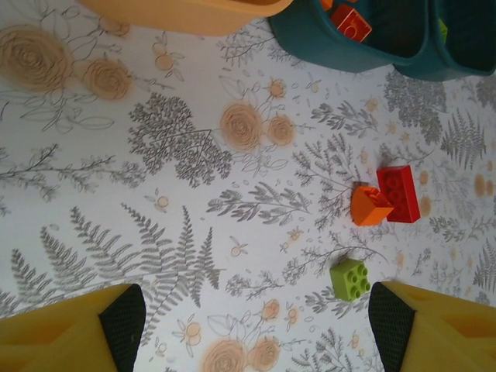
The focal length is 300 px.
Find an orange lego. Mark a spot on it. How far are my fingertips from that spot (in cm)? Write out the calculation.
Where the fingertips would meet: pixel (256, 296), depth ≈ 9.4 cm
Orange lego: pixel (370, 207), depth ≈ 30.5 cm
Forward = object depth − fingertip depth = 30.5 − 9.4 = 21.1 cm
Right of the fingertips ≈ 12.0 cm
Down from the fingertips ≈ -1.3 cm
Distance = √(forward² + right² + down²) = √(21.1² + 12.0² + (-1.3)²) = 24.3 cm
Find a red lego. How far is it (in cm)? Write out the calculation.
Position in the image: (397, 185)
Edges: (393, 167), (404, 221)
Span in the image = √((404 − 393)² + (221 − 167)²) = 55 px
Real span ≈ 6.4 cm
Distance from the camera = focal length × real span ÷ span in the image = 300 × 6.4 ÷ 55 = 34.9 cm
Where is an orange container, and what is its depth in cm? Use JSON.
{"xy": [198, 17], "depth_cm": 19.7}
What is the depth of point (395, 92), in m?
0.379
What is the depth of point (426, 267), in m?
0.407
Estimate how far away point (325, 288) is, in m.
0.304
